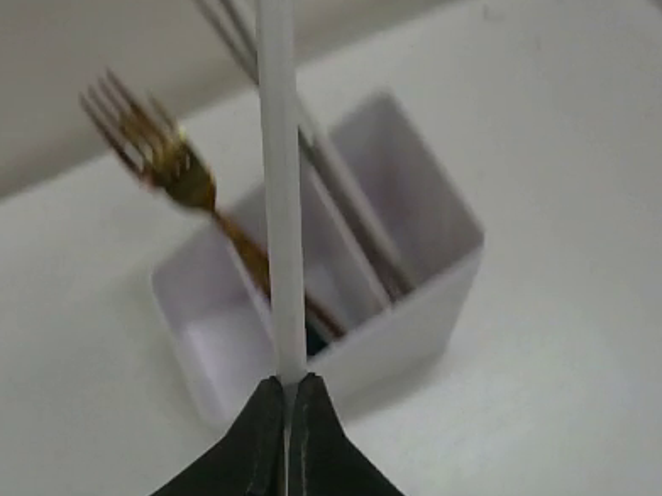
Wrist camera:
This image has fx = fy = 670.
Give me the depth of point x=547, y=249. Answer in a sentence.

The depth is 42.2 cm.

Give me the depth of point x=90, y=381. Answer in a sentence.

The depth is 40.0 cm.

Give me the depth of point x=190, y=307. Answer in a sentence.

The depth is 40.0 cm.

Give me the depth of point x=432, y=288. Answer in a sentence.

The depth is 28.6 cm.

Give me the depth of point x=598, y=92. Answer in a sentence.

The depth is 47.5 cm.

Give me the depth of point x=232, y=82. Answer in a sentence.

The depth is 50.4 cm.

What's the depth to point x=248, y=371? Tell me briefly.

Looks like 39.4 cm.

